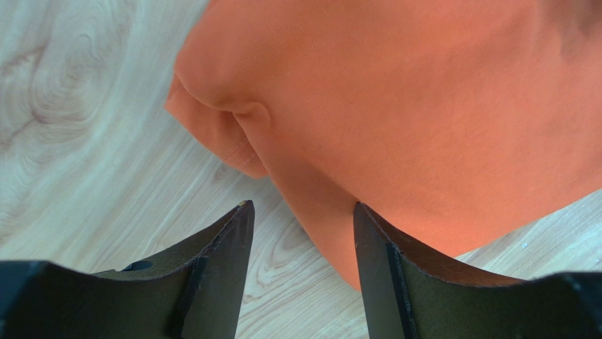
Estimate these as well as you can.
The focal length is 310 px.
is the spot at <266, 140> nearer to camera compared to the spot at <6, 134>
yep
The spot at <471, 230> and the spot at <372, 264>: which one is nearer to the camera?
the spot at <372, 264>
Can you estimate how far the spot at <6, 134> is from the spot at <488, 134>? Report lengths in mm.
280 millimetres
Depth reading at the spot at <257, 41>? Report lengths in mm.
131 millimetres
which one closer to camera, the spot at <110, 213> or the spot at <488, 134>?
the spot at <488, 134>
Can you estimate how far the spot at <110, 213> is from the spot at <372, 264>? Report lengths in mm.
185 millimetres
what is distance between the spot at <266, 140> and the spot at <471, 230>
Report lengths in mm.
120 millimetres
